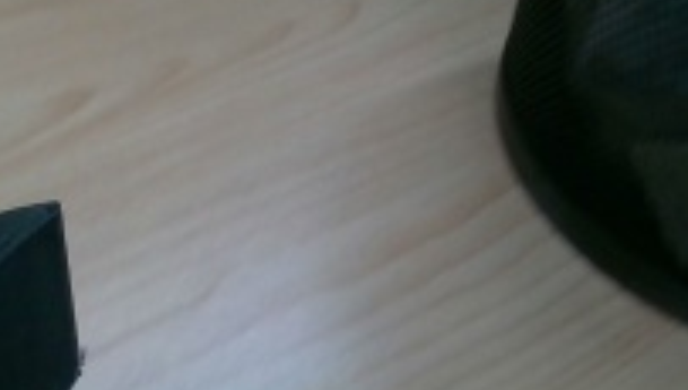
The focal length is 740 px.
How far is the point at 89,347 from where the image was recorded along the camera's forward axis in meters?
0.198

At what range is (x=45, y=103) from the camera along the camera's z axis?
0.251m

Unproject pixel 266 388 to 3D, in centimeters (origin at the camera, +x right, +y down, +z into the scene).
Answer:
(-2.1, 5.2, 19.8)

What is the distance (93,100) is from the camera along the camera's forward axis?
10.03 inches

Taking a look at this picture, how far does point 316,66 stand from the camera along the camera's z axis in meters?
0.281

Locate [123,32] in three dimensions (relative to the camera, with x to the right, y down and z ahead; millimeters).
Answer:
(-84, -62, 278)

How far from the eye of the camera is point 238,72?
0.273m

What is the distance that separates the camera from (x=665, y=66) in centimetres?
19.2

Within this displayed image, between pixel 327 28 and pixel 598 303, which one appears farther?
pixel 327 28

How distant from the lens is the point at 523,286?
23.0 cm

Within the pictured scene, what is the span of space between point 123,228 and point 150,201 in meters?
0.013

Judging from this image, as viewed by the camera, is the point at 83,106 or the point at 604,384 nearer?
the point at 604,384

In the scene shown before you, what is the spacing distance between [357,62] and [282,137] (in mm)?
51

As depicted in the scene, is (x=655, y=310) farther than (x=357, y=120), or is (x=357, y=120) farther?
(x=357, y=120)

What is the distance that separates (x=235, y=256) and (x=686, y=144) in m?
0.131

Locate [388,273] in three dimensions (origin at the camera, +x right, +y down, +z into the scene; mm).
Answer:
(13, 24, 227)

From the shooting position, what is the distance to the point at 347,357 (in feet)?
0.679

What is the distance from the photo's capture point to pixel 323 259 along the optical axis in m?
0.226

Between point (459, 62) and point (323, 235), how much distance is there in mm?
104

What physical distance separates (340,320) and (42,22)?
0.164m

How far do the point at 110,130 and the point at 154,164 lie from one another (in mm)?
21

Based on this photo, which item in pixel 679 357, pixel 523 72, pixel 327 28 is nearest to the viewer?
pixel 679 357

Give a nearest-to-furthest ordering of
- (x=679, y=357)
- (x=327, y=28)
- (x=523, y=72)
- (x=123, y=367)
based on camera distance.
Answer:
(x=123, y=367) → (x=679, y=357) → (x=523, y=72) → (x=327, y=28)
